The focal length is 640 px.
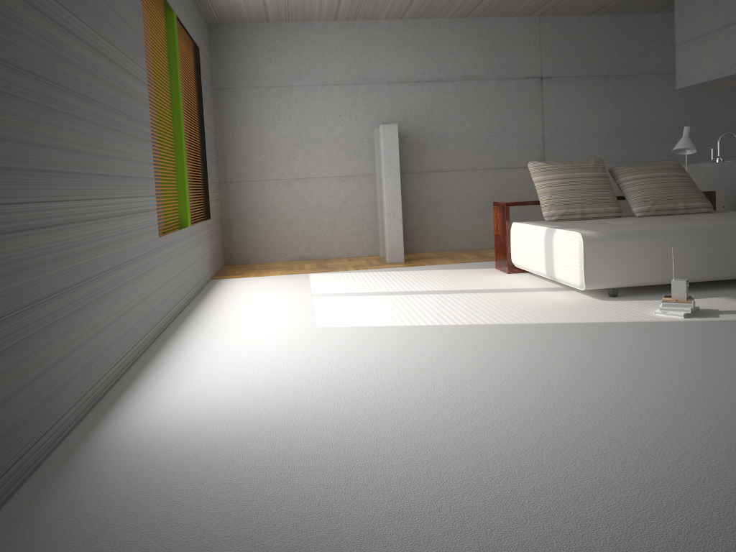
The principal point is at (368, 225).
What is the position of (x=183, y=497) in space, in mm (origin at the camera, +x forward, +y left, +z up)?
(2033, 590, -870)

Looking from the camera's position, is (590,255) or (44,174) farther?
(590,255)

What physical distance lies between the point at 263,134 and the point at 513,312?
488 cm

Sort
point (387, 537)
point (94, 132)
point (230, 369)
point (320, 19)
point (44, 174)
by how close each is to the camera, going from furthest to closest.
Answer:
point (320, 19) → point (230, 369) → point (94, 132) → point (44, 174) → point (387, 537)

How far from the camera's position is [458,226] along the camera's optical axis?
8.75 m

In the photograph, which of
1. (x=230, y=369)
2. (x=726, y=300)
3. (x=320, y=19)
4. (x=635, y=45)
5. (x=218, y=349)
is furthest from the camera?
(x=635, y=45)

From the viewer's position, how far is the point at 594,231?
4.90 meters

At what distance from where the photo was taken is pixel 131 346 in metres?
3.64

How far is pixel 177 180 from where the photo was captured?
18.9 ft

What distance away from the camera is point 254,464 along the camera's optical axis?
88.4 inches

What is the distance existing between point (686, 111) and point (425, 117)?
3771mm

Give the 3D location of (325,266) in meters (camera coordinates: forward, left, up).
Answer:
(7.73, 0.51, -0.50)

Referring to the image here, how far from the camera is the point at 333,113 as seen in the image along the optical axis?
333 inches

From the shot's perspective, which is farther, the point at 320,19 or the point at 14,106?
the point at 320,19

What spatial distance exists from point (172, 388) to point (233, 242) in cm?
533

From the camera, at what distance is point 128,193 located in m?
3.77

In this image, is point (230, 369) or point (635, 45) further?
point (635, 45)

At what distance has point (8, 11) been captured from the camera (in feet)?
7.49

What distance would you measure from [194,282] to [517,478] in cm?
442

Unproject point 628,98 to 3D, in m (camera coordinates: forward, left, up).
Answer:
(8.91, -3.66, 1.77)

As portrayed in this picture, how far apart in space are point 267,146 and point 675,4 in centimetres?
548

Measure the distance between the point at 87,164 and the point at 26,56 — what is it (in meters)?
0.73

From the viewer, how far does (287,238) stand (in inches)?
334
